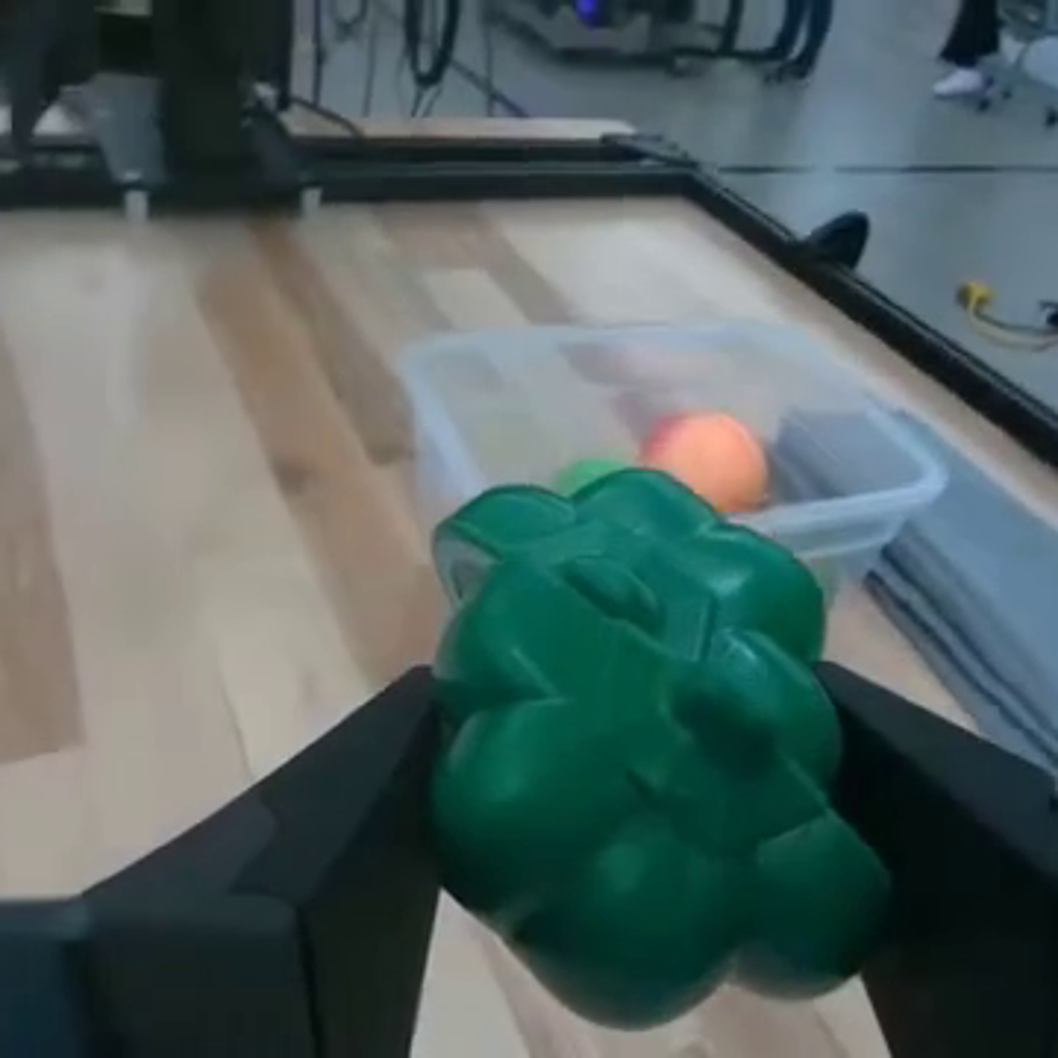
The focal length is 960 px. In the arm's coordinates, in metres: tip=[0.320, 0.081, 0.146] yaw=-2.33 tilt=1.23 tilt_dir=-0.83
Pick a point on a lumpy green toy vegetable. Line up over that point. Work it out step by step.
Lumpy green toy vegetable: pixel (653, 733)
Where the gripper would land: (625, 699)
Gap right in the image ≈ -0.004 m
Gap up in the image ≈ -0.020 m
Image right, in the arm's axes = (cos(yaw), sin(yaw)) = (cos(-2.33), sin(-2.33)) = (-0.688, -0.725)
Image up, in the arm's axes = (-sin(yaw), cos(yaw)) = (0.725, -0.688)
Move = gap right · image right + gap up · image up = -0.004 · (-0.688, -0.725) + (-0.020) · (0.725, -0.688) = (-0.012, 0.017) m
Target = tip + move = (0.320, 0.081) + (-0.012, 0.017) = (0.308, 0.098) m
Length of the move = √((-0.012)² + 0.017²) = 0.021 m
Lined up before moving (within 0.02 m)? 0.021 ≥ 0.02, so no
